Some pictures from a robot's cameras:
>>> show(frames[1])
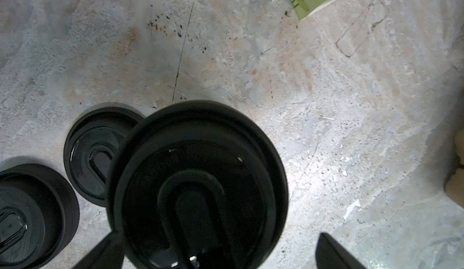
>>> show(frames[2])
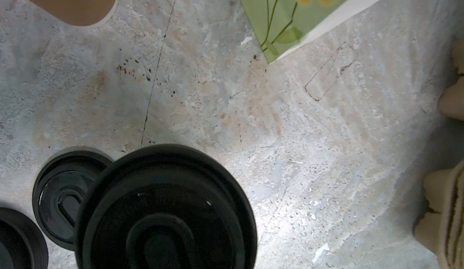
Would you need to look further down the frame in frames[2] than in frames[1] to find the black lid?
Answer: yes
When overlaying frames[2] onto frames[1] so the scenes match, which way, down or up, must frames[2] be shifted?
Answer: up
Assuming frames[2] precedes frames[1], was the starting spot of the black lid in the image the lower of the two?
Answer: yes
